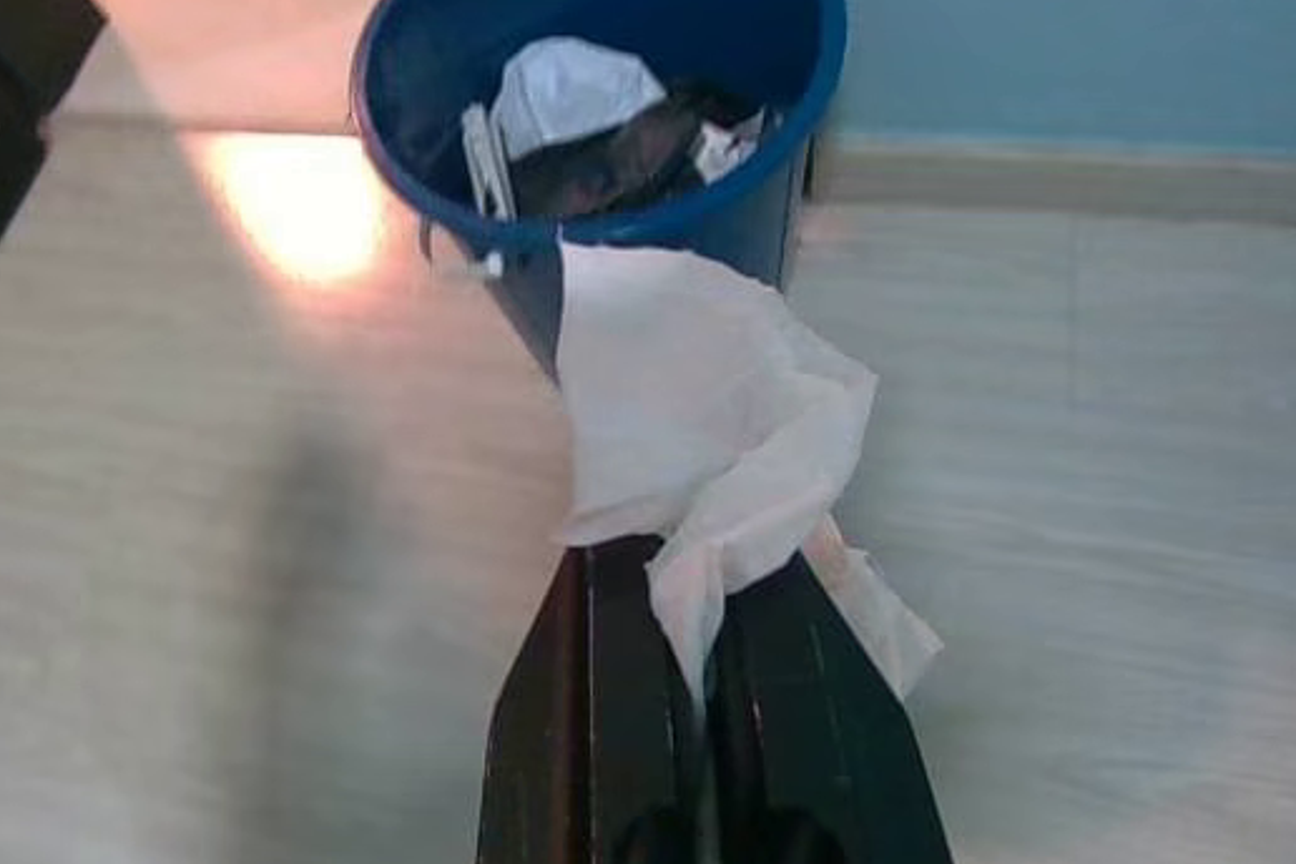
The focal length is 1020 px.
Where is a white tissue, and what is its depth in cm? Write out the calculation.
Location: (566, 86)
Edges: (490, 112), (640, 62)
Span in the image = √((640 − 490)² + (112 − 62)²) = 158 px
Physical span ≈ 11.0 cm
Depth = focal length × physical span ÷ span in the image = 1020 × 11.0 ÷ 158 = 71.0 cm
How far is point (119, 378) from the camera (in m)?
0.879
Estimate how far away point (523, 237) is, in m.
0.511
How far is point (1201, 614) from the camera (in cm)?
61.5
